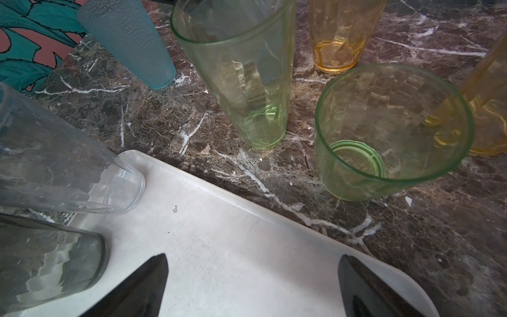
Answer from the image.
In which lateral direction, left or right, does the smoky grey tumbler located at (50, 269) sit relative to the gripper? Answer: Left
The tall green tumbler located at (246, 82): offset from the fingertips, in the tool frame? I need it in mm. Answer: Left 4 millimetres / up 79 millimetres / forward 75 millimetres
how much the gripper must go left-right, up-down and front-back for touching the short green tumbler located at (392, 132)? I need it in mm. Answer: Right 124 millimetres / up 40 millimetres / forward 91 millimetres
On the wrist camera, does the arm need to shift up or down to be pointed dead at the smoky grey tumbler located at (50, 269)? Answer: Down
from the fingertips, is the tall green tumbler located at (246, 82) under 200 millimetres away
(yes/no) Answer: Yes
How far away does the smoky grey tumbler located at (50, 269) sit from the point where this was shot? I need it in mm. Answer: 160 millimetres
